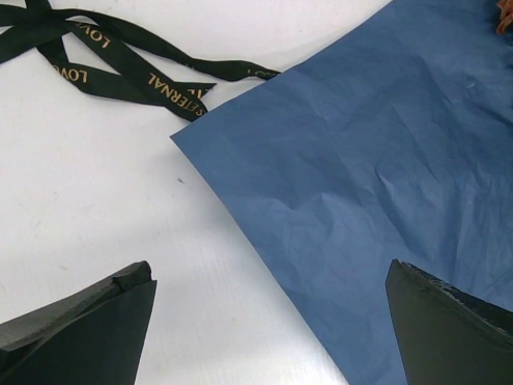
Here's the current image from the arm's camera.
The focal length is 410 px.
Operator: How much space is there between your fingertips and the black ribbon?
Robot: ~14.5 inches
Operator: Camera view: the dark blue sheet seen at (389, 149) left or right of the gripper?
Robot: right
Operator: Find the depth of the dark blue sheet.
Robot: ~14.1 inches
